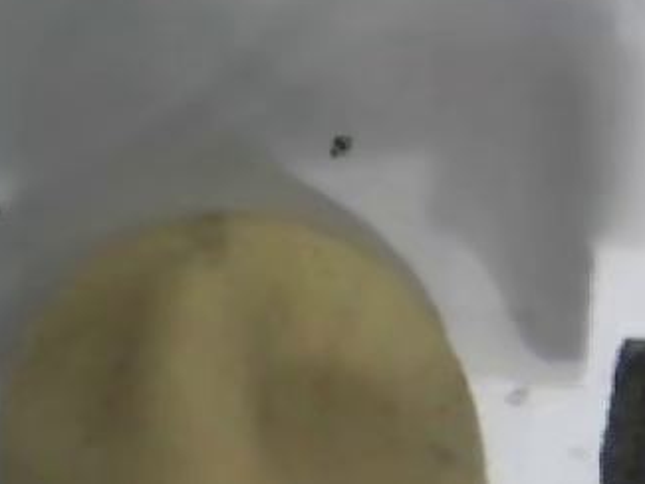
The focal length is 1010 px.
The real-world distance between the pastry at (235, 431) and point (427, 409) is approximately 3 centimetres.
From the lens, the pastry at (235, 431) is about 12 centimetres away.
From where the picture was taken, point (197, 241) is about 13 centimetres away.
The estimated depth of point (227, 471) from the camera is 12 centimetres.
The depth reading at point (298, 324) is 13 centimetres.
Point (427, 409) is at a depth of 13 centimetres.
